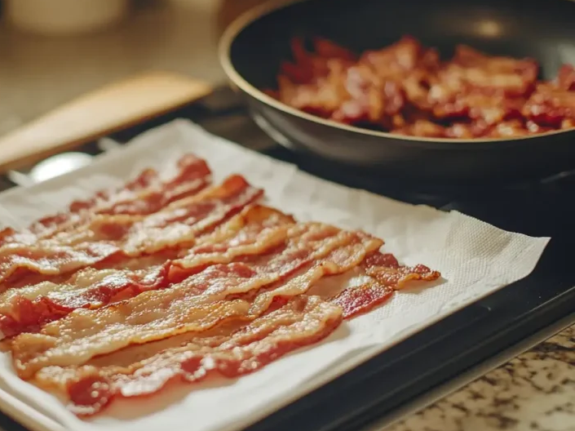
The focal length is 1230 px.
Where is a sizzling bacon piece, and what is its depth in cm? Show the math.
Location: (192, 301)
Endpoints: (14, 362), (377, 242)
Span in pixels = √((377 − 14)² + (362 − 242)²) = 382 px
Real span ≈ 16.9 cm
Distance = focal length × real span / span in pixels = 1230 × 16.9 / 382 = 54.4 cm
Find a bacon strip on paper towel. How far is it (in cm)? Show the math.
Location: (225, 342)
Endpoints: (34, 382), (439, 275)
Span in pixels = √((439 − 34)² + (382 − 275)²) = 419 px
Real span ≈ 17.4 cm
Distance = focal length × real span / span in pixels = 1230 × 17.4 / 419 = 51.1 cm
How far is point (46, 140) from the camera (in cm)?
70.7
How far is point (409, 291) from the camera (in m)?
0.54
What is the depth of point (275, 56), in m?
0.75
